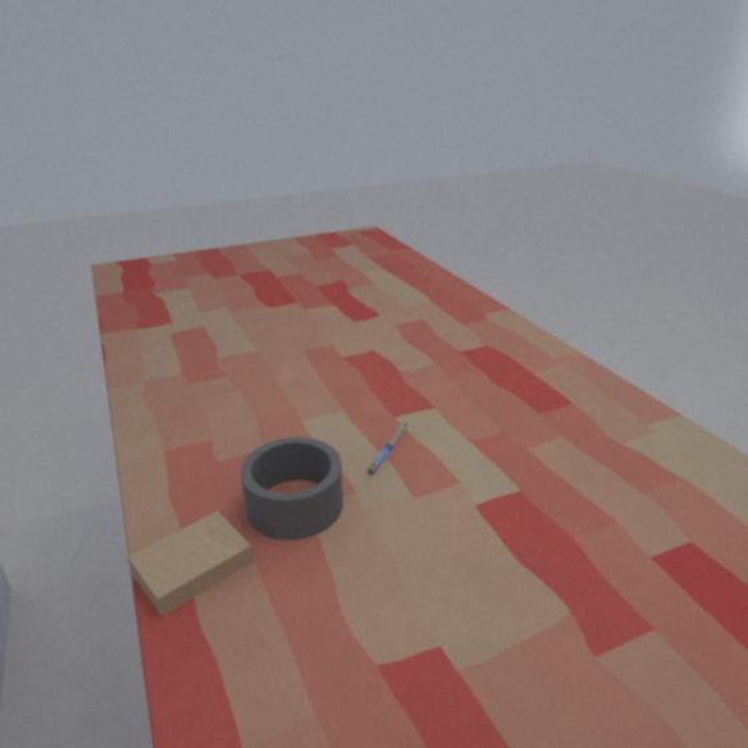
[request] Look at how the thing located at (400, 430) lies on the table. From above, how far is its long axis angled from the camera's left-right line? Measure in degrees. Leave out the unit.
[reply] 65
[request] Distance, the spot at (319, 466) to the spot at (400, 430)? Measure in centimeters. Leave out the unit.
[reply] 12.0
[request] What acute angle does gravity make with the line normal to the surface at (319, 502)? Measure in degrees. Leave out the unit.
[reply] 90
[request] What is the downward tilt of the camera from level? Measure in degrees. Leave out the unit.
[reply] 30
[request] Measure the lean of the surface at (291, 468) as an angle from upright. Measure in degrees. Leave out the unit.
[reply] 0
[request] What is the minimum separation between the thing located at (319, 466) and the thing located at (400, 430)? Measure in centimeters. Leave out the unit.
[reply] 3.7
